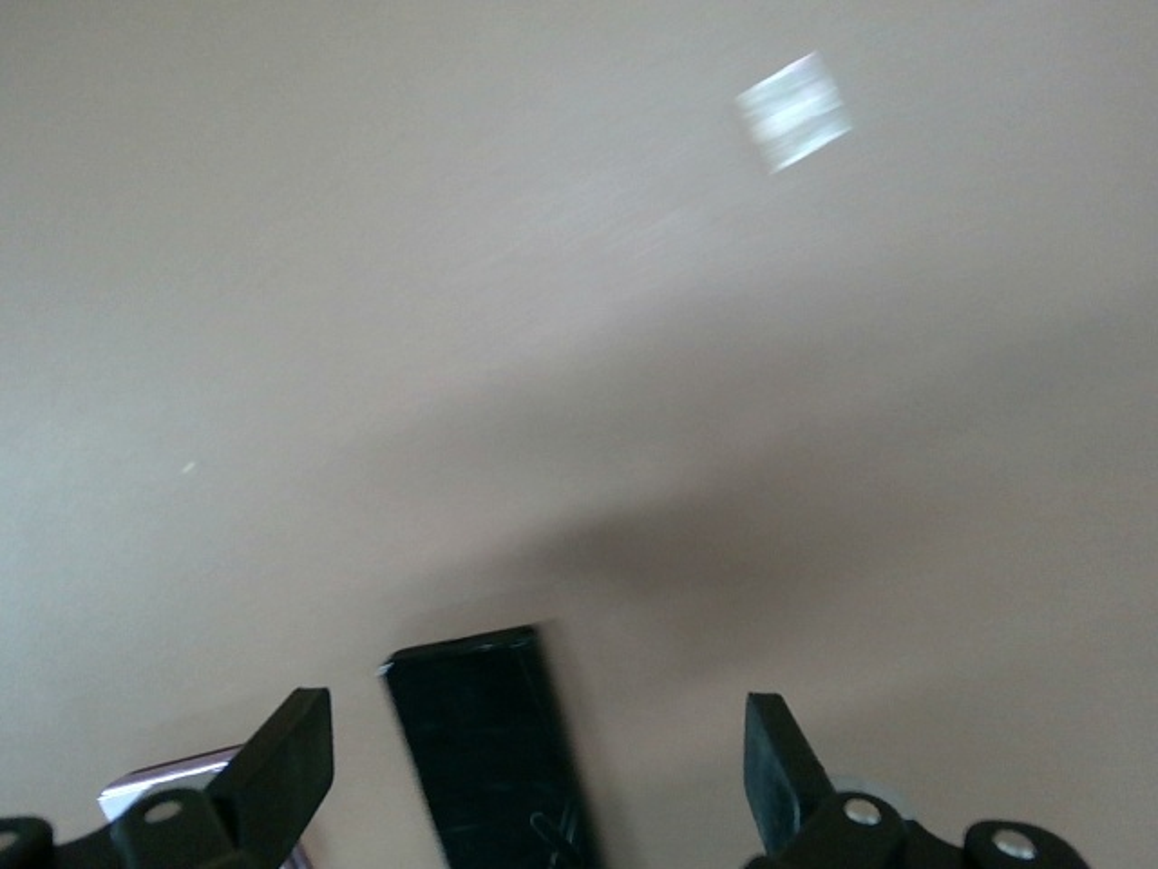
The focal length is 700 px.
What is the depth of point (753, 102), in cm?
24.6
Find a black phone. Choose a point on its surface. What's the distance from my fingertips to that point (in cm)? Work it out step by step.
Where the fingertips would meet: pixel (540, 707), depth: about 16.4 cm
Black phone: pixel (476, 705), depth: about 29.8 cm
Ahead = object depth - fingertip depth = 29.8 - 16.4 = 13.4 cm
Right of the fingertips: about -3.6 cm
Down from the fingertips: about 5.0 cm
Total distance = sqrt(ahead^2 + right^2 + down^2) = sqrt(13.4^2 + (-3.6)^2 + 5.0^2) = 14.7 cm
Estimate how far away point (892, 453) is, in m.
0.269
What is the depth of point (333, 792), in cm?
33.2
